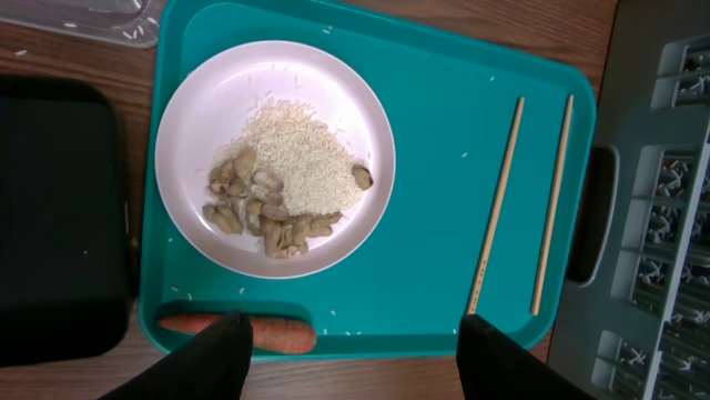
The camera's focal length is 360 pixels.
Edge to edge, the white plate located at (282, 70) spans 0.19 m.
